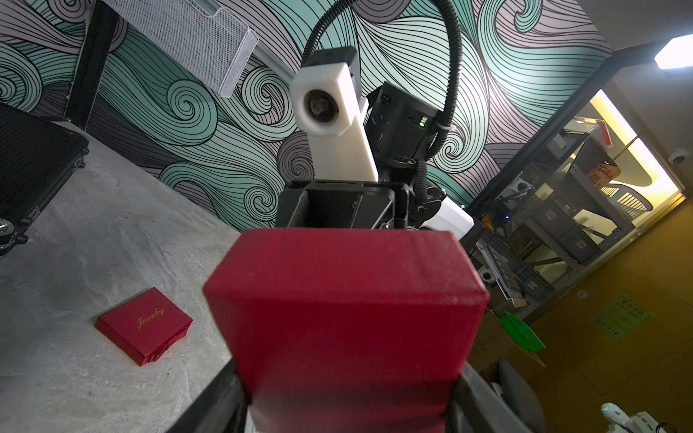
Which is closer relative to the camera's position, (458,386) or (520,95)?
(458,386)

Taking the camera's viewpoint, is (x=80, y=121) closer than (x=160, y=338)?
No

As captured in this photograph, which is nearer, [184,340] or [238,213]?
[184,340]

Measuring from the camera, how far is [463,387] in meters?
0.07

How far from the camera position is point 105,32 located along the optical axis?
1.826 feet

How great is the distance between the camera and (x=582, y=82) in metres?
0.61

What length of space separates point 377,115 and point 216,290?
213 millimetres

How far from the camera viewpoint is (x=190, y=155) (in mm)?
688

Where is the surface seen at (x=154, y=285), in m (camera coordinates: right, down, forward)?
(-0.336, 0.109, 0.434)

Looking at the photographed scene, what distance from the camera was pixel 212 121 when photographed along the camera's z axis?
0.66 meters

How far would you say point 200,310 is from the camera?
45.5cm

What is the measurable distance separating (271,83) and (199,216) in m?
0.37

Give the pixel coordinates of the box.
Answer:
(345,300)

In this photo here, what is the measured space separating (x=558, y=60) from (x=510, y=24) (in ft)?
0.49

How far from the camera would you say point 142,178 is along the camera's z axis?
0.61 metres

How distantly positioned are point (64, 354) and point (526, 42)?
1005mm

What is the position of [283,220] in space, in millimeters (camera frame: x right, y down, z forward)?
(-38, 0, 158)

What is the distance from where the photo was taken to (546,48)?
1.919ft
